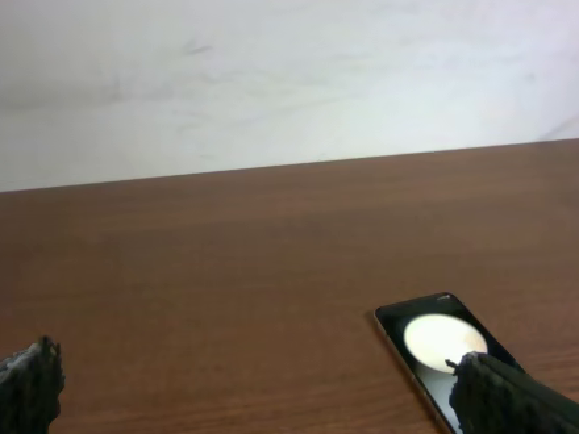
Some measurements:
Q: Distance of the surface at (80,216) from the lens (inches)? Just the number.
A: 20.8
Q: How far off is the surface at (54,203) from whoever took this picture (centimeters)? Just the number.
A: 56.5
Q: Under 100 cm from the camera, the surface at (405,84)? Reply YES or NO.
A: YES
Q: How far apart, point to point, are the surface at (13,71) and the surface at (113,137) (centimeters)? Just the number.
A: 14.4
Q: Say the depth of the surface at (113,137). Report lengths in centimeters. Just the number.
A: 58.5
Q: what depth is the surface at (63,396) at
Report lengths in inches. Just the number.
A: 11.5
